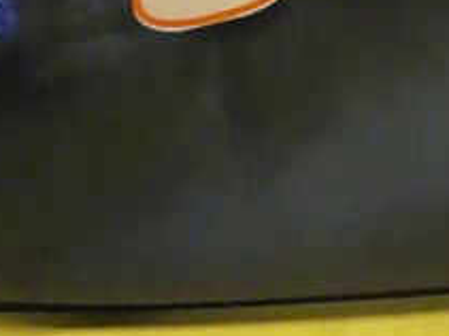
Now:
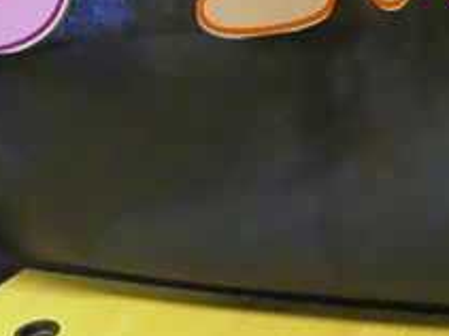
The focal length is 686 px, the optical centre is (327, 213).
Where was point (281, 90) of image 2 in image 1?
[233, 83]
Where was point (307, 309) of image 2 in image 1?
[284, 313]
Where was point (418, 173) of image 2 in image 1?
[393, 154]
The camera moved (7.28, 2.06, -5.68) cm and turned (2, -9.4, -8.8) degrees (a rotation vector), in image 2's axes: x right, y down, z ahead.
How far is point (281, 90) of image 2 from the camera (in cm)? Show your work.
Same point in image 1: (233, 83)
Lens distortion: too large to triangulate
Estimated depth ≈ 60.4 cm
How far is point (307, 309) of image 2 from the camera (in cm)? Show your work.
Same point in image 1: (284, 313)
Lens distortion: too large to triangulate
Estimated depth ≈ 75.0 cm
